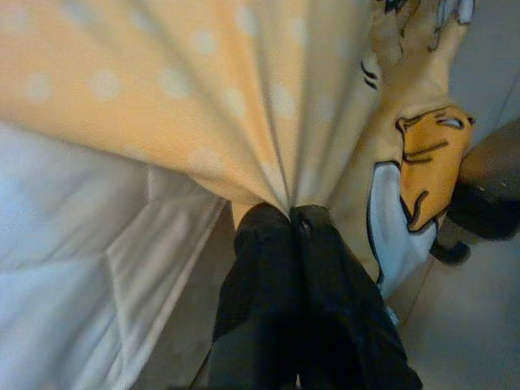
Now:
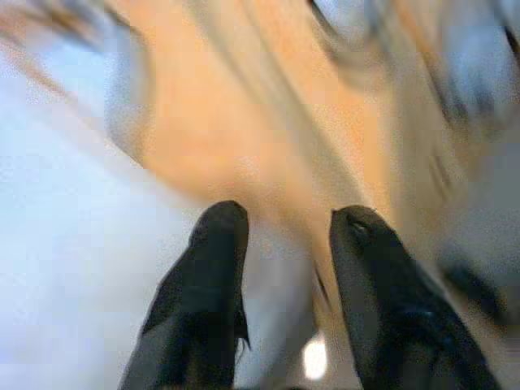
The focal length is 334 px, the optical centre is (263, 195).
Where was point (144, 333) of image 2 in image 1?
on the gripper
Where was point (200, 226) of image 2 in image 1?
on the gripper
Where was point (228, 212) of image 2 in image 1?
on the gripper
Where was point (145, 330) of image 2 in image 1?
on the gripper
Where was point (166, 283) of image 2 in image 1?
on the gripper
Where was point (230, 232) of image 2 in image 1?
on the gripper
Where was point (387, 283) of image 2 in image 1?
on the gripper
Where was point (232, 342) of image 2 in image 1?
on the gripper
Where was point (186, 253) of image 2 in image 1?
on the gripper
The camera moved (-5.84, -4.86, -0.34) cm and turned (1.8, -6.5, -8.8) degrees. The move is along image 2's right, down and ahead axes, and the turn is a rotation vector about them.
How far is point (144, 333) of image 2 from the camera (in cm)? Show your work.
Match in image 1: it moves with the camera, so can't triangulate
Depth by eye ≈ 6.5 cm
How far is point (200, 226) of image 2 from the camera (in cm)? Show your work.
Match in image 1: it moves with the camera, so can't triangulate
Depth by eye ≈ 8.2 cm
